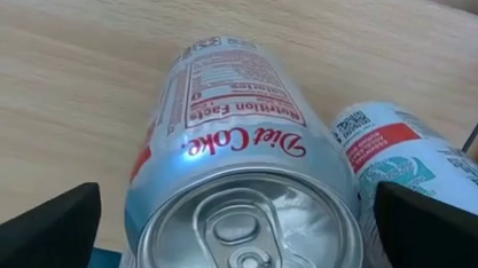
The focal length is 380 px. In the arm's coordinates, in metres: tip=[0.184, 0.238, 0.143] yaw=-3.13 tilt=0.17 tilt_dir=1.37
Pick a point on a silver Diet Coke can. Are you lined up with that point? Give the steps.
Silver Diet Coke can: pixel (245, 222)
Going straight down, the gripper lands at: (242, 204)
Offset right in the image ≈ -0.001 m
Offset up in the image ≈ 0.009 m (measured in the arm's xy plane; from this camera angle, the point appears below the landing spot)
Image right, in the arm's axes = (cos(yaw), sin(yaw)) = (cos(-3.13), sin(-3.13)) = (-1.000, -0.012)
Image up, in the arm's axes = (-sin(yaw), cos(yaw)) = (0.012, -1.000)
Move = offset right · image right + offset up · image up = -0.001 · (-1.000, -0.012) + 0.009 · (0.012, -1.000) = (0.001, -0.009) m
Goal = tip + move = (0.184, 0.238) + (0.001, -0.009) = (0.185, 0.229) m
Length of the move = √(0.001² + (-0.009)²) = 0.009 m
Lined up (within 0.02 m)? 0.009 < 0.02, so yes
